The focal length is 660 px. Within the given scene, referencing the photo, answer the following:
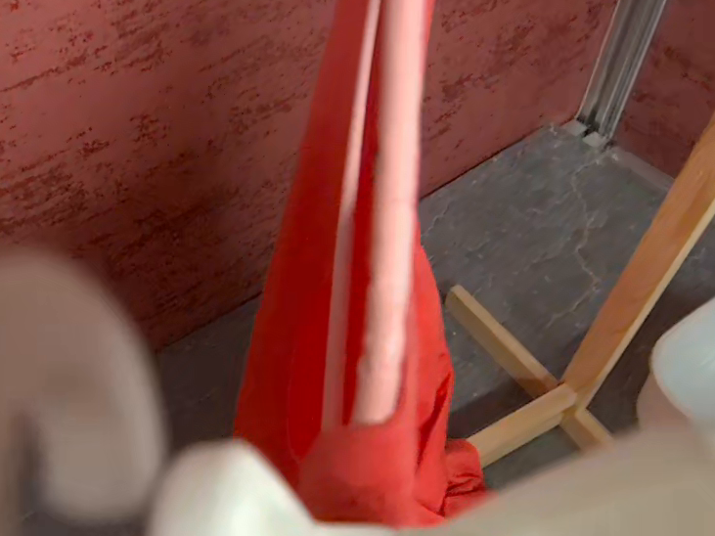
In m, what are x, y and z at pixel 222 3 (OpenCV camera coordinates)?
(-0.093, -0.163, 0.448)

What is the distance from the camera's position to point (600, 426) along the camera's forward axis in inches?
21.72

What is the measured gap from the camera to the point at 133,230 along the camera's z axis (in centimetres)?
50.2

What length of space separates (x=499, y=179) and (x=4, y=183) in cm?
53.0

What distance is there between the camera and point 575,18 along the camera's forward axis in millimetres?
758

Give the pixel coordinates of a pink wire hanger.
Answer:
(402,66)

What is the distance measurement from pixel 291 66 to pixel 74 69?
176 mm

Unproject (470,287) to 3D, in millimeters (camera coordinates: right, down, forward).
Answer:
(100, 20, 669)

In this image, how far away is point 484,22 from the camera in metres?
0.658

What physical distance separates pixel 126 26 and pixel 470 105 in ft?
1.304

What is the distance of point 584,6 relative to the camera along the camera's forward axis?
756mm

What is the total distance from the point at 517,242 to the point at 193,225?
1.105 ft

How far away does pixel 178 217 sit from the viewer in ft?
1.732

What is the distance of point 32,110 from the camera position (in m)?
0.392

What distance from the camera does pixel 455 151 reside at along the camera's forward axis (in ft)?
2.455
